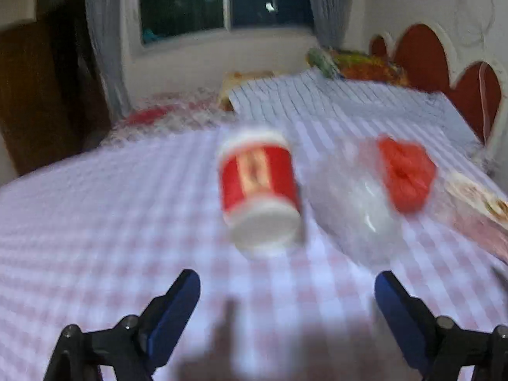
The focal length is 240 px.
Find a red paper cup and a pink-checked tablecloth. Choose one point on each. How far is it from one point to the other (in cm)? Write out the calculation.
Red paper cup: at (260, 192), depth ~ 15.2 cm
Pink-checked tablecloth: at (96, 215), depth ~ 20.5 cm
Gap across the image ~ 19.6 cm
Depth gap = 20.5 - 15.2 = 5.3 cm
Distance = sqrt(gap across the image**2 + depth gap**2) = sqrt(19.6**2 + 5.3**2) = 20.3 cm
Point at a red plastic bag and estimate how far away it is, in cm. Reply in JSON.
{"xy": [405, 173], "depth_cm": 19.3}
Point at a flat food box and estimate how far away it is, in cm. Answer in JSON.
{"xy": [485, 211], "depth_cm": 16.1}
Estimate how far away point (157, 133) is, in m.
0.98
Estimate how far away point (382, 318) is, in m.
0.13
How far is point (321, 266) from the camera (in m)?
0.16
